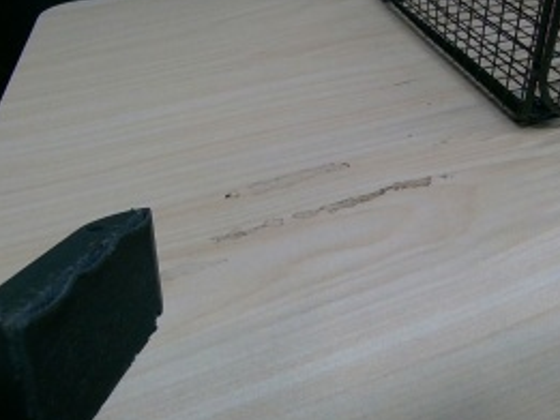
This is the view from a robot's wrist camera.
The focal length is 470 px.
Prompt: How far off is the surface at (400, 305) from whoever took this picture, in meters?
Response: I'd estimate 0.155 m.

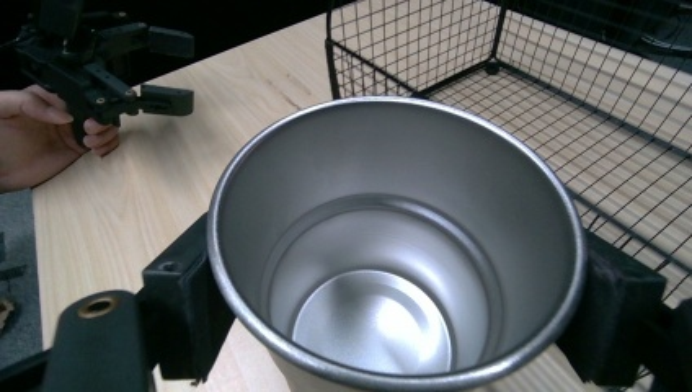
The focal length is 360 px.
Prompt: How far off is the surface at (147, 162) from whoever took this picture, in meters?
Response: I'd estimate 0.352 m.

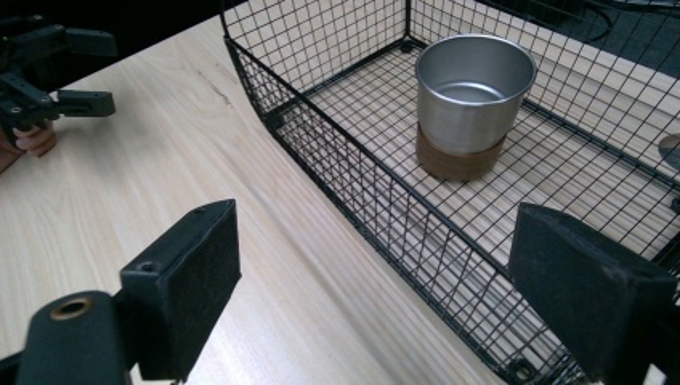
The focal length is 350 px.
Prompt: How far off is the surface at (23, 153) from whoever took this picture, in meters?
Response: I'd estimate 0.382 m.

